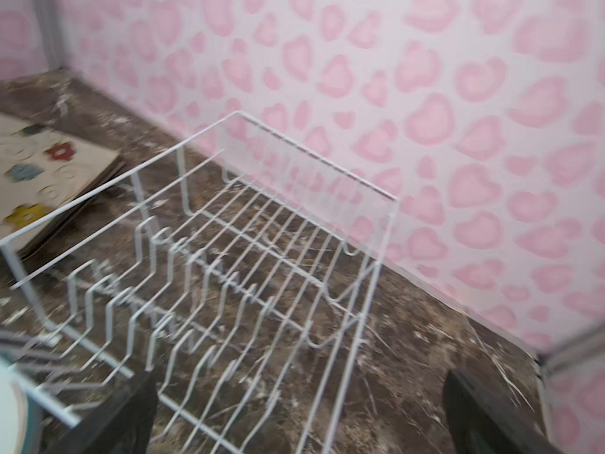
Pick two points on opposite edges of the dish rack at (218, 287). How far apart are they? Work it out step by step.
Actual span ≈ 44.9 cm
Opposite edges: (112, 389), (262, 122)
Apparent span = sqrt((262 - 112)^2 + (389 - 122)^2) = 306 px
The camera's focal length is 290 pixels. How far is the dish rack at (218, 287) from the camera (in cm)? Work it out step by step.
Depth = focal length * actual span / apparent span = 290 * 44.9 / 306 = 42.6 cm
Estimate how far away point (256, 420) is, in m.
0.33
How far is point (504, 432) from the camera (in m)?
0.07
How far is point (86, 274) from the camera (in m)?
0.38
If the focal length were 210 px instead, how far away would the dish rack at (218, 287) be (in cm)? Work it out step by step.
Depth = focal length * actual span / apparent span = 210 * 44.9 / 306 = 30.8 cm
